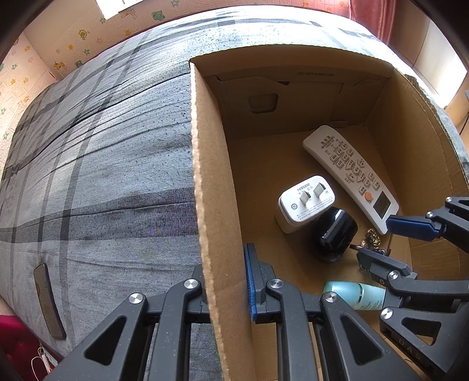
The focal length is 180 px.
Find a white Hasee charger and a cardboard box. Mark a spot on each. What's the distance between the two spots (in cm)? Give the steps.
White Hasee charger: pixel (305, 201), depth ≈ 12.3 cm
Cardboard box: pixel (259, 99), depth ≈ 15.5 cm
Offset across the image ≈ 10.3 cm
Depth offset = 15.5 − 12.3 = 3.2 cm
Straight-line distance = √(offset across the image² + depth offset²) = √(10.3² + 3.2²) = 10.8 cm
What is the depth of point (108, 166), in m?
0.230
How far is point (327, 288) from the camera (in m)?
0.135
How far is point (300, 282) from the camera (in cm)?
14.9
